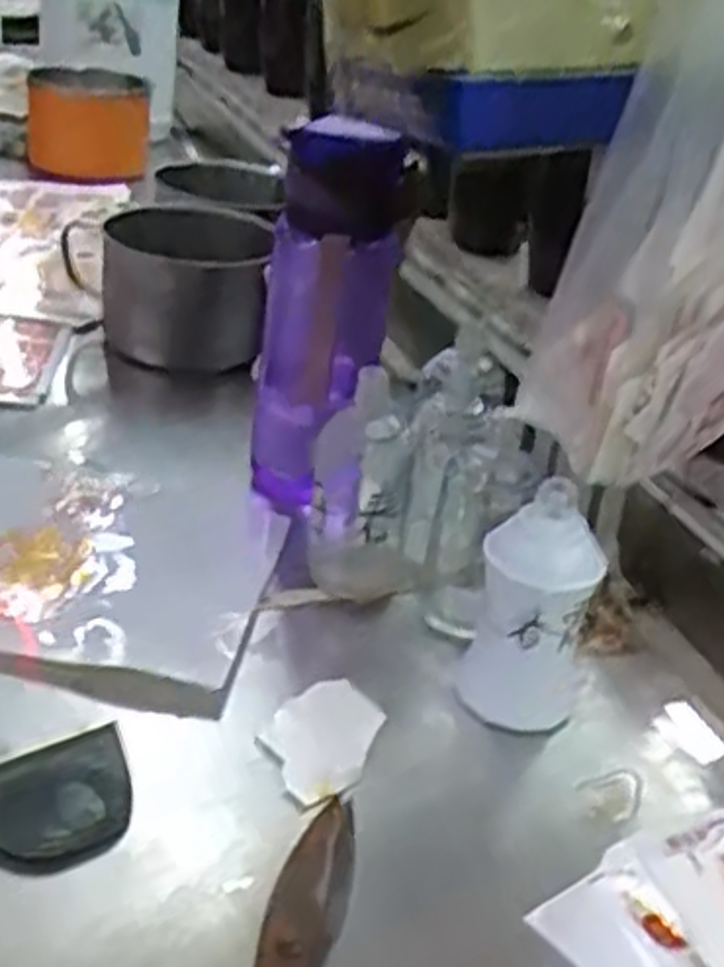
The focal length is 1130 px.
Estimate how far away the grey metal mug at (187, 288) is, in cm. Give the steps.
Endpoints: (100, 291), (265, 291)
Actual span ≈ 12.4 cm
Apparent span = 265 - 100 = 165 px
Depth = focal length × actual span / apparent span = 1130 × 12.4 / 165 = 84.9 cm
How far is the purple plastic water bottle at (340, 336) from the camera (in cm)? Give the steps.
Endpoints: (351, 117), (300, 513)
Actual span ≈ 23.6 cm
Apparent span = √((351 - 300)² + (513 - 117)²) = 399 px
Depth = focal length × actual span / apparent span = 1130 × 23.6 / 399 = 66.8 cm
